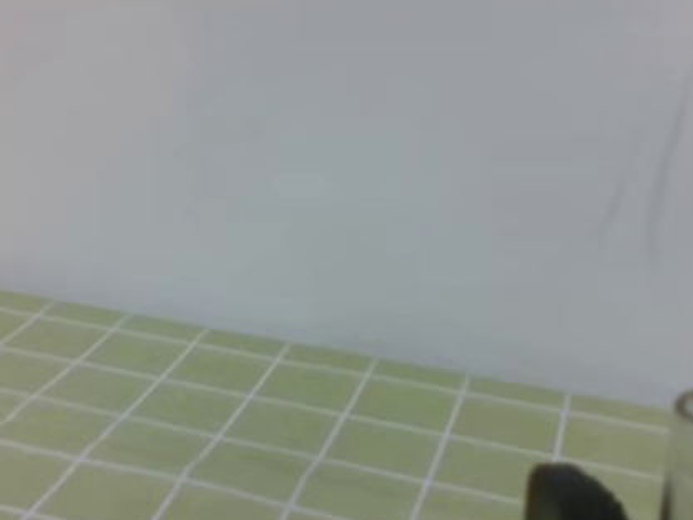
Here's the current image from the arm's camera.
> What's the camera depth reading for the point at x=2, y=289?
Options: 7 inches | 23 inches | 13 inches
23 inches
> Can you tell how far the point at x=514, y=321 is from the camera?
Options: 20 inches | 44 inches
20 inches
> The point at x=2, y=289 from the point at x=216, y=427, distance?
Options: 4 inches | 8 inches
8 inches
